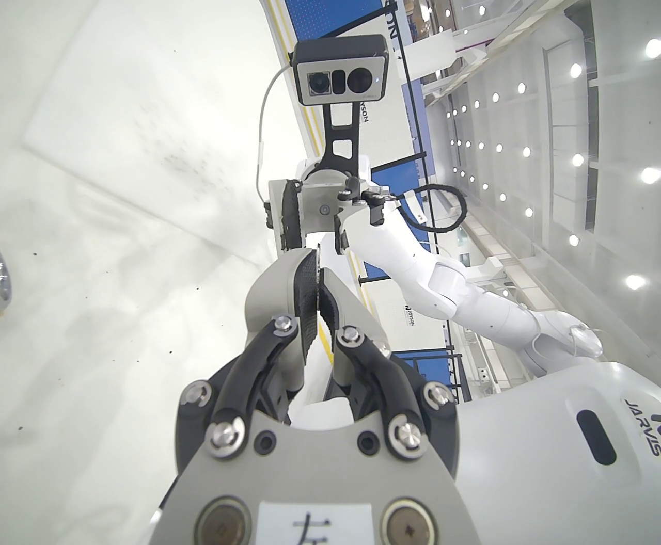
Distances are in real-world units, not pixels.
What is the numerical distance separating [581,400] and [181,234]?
571 millimetres

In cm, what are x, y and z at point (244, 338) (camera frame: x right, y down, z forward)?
(-11.1, 9.2, 35.3)

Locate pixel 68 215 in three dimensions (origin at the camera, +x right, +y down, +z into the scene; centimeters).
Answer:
(-19.2, -4.4, 17.5)

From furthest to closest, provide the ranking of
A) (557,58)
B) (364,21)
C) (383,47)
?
(557,58) > (364,21) > (383,47)

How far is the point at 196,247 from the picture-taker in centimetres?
29.0

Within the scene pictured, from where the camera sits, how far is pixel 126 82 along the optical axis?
222 mm

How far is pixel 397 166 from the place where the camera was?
9.896ft

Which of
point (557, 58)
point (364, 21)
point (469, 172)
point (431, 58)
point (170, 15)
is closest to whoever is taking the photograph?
point (170, 15)

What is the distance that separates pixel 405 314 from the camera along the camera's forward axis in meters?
4.294

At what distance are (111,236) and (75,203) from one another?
3.5 cm

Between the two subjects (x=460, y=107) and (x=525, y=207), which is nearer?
(x=525, y=207)

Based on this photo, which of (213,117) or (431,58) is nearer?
(213,117)

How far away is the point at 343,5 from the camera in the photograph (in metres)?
2.317

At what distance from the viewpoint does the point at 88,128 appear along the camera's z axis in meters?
0.189

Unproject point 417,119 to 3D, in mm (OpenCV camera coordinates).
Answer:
(1083, -1735, 2710)

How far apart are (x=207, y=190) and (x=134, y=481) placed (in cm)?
30.7

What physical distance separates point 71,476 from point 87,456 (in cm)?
1.5

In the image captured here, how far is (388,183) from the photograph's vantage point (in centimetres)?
317.0

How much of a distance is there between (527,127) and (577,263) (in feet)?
12.346

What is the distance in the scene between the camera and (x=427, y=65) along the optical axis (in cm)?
704.6

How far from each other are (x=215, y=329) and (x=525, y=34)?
9955 millimetres

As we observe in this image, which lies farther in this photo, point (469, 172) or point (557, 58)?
point (469, 172)

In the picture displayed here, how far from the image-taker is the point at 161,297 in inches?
9.53
